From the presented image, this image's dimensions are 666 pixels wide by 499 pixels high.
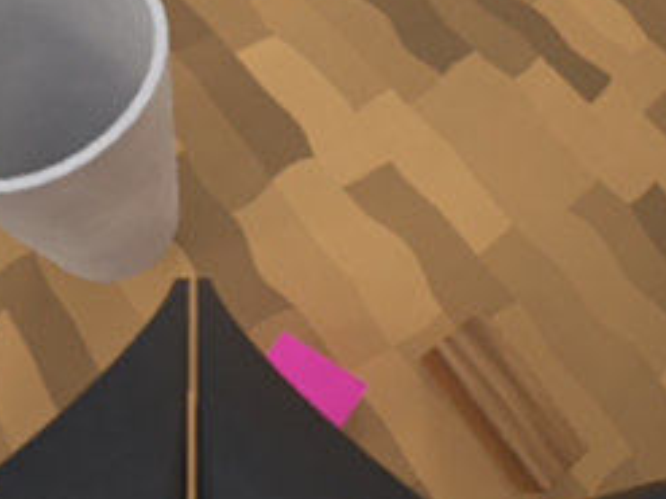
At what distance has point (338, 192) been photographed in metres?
0.25

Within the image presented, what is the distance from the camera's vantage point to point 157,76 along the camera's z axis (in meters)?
0.14

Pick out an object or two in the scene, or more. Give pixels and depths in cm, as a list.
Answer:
- block (316,378): 19.6 cm
- cup (41,101): 20.2 cm

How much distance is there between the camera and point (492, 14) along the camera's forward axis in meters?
0.29

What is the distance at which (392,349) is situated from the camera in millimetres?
230

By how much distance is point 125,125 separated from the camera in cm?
13.5

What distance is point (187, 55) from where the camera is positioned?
269 mm

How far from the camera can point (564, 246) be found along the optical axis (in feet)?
0.82

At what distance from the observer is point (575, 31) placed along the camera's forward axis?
11.46 inches

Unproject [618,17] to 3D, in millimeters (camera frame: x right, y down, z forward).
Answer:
(158, -115, 298)
